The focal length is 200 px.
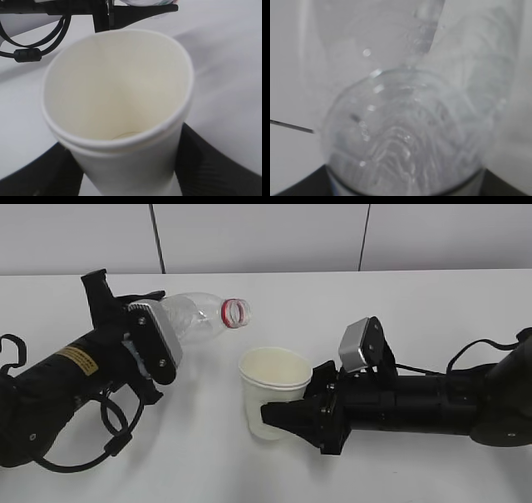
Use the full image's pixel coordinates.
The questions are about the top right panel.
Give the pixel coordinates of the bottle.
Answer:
(405,122)

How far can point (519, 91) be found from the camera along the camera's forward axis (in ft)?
0.62

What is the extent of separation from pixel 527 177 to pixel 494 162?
0.04 metres

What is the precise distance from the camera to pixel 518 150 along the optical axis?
17.1 cm

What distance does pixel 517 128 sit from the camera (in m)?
0.18

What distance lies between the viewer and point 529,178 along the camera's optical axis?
0.507 ft

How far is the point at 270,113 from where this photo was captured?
1.095 ft

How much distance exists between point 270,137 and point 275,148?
0.02 m

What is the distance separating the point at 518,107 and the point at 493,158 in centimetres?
5.3

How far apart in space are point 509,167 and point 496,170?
0.61 inches

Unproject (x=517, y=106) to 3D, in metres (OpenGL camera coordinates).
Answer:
(0.106, -0.014, -0.184)

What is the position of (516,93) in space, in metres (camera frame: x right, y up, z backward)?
(0.108, -0.002, -0.190)

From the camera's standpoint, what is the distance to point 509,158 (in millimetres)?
176

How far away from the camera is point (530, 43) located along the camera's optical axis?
0.641 feet

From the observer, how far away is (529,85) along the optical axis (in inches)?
7.04
